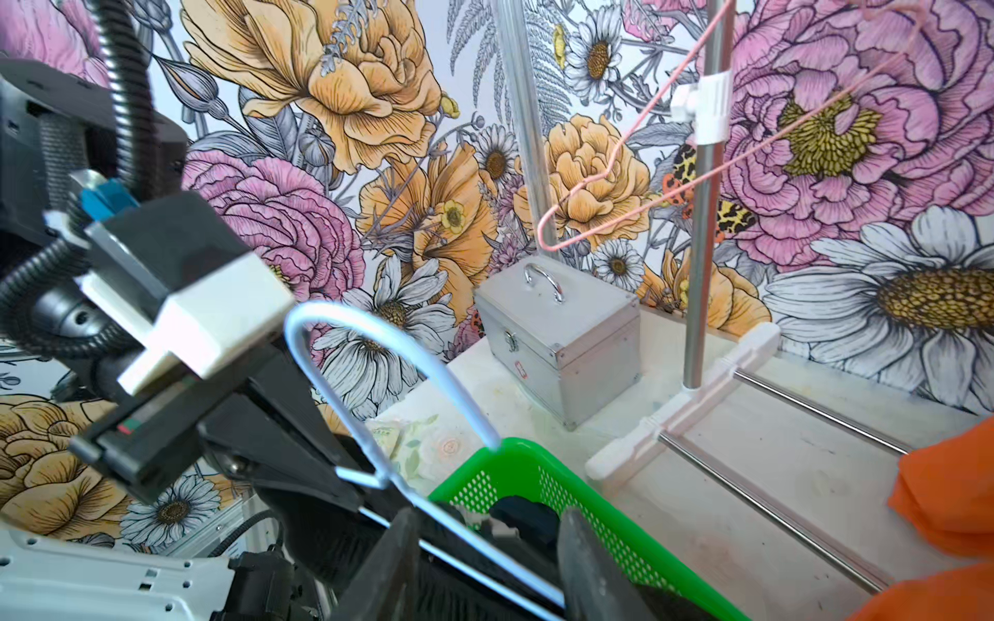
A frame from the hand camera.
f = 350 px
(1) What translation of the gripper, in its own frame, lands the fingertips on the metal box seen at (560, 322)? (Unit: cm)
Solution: It's 10.2 cm to the right, 13.5 cm down and 39.2 cm forward.
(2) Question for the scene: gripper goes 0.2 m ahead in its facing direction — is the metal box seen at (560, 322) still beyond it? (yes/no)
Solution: Yes
